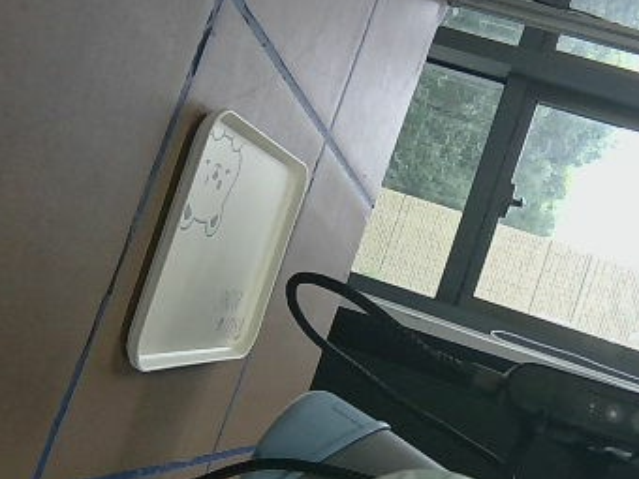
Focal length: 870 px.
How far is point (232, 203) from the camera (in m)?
0.804
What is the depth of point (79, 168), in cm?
53.7
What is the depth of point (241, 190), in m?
0.820
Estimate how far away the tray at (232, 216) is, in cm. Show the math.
Actual span ~ 22.4 cm
Edges: (182, 364), (259, 133)
Apparent span = sqrt((259 - 182)**2 + (364 - 133)**2) = 243 px
Distance from the camera = focal length * actual span / apparent span = 870 * 22.4 / 243 = 80.2 cm
